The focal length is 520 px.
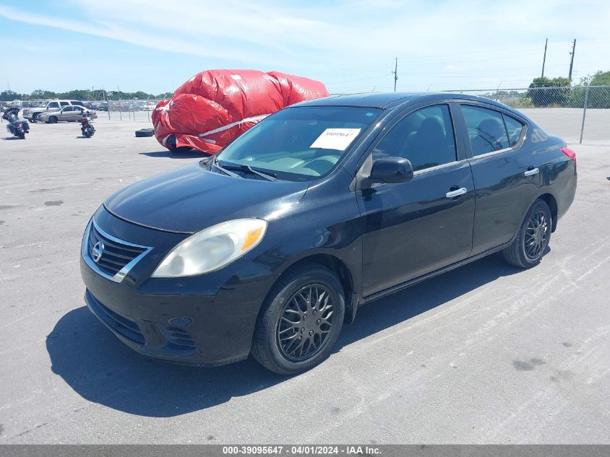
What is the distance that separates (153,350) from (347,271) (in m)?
1.36

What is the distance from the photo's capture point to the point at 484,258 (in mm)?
5725

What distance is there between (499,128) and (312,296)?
275 centimetres

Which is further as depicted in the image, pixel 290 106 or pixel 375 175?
pixel 290 106

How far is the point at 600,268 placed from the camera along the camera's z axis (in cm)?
541

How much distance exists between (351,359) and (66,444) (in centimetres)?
184

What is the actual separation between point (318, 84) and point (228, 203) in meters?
14.2

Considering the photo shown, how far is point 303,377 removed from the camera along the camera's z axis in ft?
11.2

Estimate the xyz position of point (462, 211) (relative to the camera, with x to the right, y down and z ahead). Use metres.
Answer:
(1.29, -0.14, 4.27)

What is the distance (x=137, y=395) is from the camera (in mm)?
3186

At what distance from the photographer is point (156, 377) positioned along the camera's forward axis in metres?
3.40

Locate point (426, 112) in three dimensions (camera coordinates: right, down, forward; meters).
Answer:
(0.99, -0.95, 4.25)

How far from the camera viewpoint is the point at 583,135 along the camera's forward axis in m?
19.5

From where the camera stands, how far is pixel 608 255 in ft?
19.0

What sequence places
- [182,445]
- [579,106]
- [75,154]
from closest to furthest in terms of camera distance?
[182,445]
[75,154]
[579,106]

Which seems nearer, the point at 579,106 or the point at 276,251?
the point at 276,251

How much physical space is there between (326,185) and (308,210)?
26cm

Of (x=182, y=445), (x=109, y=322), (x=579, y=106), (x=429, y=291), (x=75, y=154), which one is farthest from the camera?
(x=579, y=106)

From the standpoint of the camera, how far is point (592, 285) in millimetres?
4943

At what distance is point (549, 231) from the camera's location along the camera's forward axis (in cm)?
555

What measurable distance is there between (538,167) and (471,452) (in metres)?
3.30

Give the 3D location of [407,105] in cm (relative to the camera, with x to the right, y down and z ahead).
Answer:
(81, -98, 413)
